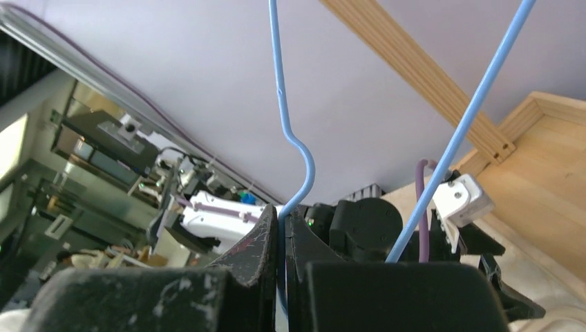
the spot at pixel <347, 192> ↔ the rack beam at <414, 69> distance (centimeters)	47
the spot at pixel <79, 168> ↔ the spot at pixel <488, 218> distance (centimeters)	494
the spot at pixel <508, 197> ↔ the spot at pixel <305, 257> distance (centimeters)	57
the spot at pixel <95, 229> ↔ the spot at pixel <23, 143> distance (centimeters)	150
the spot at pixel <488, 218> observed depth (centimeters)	47
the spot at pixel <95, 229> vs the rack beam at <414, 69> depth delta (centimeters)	384
